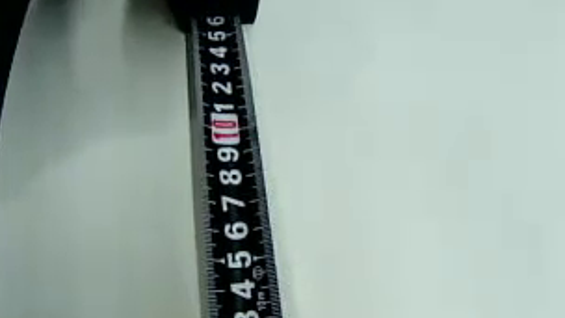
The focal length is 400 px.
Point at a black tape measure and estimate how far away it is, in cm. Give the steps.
Location: (240, 287)
Edges: (200, 221), (266, 216)
Span in pixels = sqrt((266 - 200)^2 + (221 - 216)^2) = 66 px
Real span: about 2.2 cm
Depth = focal length * real span / span in pixels = 400 * 2.2 / 66 = 13.3 cm
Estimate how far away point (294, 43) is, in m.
0.17
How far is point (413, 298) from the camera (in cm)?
13.1
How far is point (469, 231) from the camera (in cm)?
13.7
